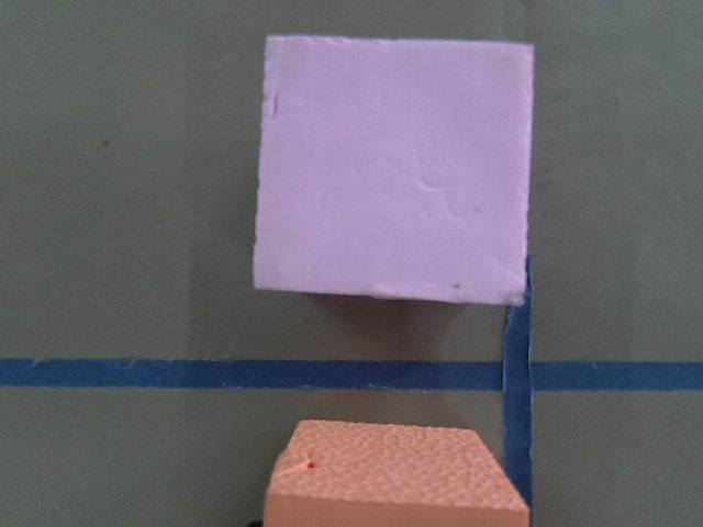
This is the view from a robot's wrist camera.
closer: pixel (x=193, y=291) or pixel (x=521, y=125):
pixel (x=521, y=125)
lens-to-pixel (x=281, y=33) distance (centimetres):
18.2
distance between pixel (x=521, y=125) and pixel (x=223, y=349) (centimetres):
12.1
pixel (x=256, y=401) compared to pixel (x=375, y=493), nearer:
pixel (x=375, y=493)
